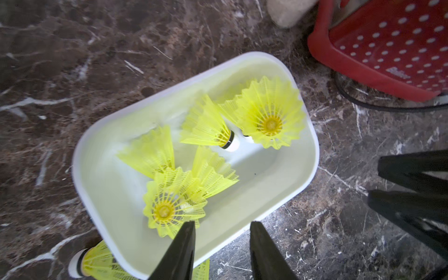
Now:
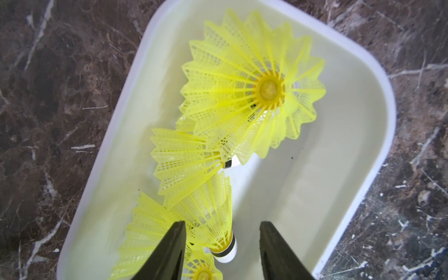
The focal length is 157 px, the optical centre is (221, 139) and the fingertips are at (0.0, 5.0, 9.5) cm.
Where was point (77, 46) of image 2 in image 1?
[180, 14]
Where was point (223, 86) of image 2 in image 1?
[256, 105]
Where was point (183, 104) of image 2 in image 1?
[238, 95]
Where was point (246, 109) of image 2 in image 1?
[257, 124]
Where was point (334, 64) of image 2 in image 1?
[302, 141]
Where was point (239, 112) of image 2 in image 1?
[253, 123]
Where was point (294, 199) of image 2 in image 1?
[243, 197]
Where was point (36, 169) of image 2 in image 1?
[83, 51]
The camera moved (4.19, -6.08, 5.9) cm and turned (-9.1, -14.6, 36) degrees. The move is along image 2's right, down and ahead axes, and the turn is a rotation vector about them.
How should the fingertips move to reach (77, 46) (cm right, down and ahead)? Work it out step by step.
Match in image 1: (180, 14)
Lens distortion: small, but non-square pixels can throw off triangulation
Estimated depth ≈ 15.8 cm
Right of the camera ≈ -14.6 cm
Down from the camera ≈ -8.9 cm
Offset = (right, down, depth) - fingertips = (-14.6, -8.9, 15.8) - (0.0, 5.0, 9.5) = (-14.6, -13.9, 6.3) cm
Is that point where the fingertips would close? no
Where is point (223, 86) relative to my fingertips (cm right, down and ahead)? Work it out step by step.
Match in image 1: (256, 105)
Lens distortion: small
With the camera's turn undone = (256, 105) rotated by (9.1, 14.6, -36) degrees = (262, 46)
Disparity in y = 46 - 86 = -40 px
Pixels from centre = 46 - 139 = -93 px
Depth = (focal length * move down - pixels from centre * move ahead) / disparity = (157 * (-6.08) - (-93) * 5.9) / (-40) = (-954.56 - (-548.7)) / (-40) = -405.86 / (-40) = 10.1 cm
Right of the camera ≈ 0.1 cm
Down from the camera ≈ -3.2 cm
Offset = (right, down, depth) - fingertips = (0.1, -3.2, 10.1) - (0.0, 5.0, 9.5) = (0.1, -8.2, 0.6) cm
Is that point where the fingertips would close? no
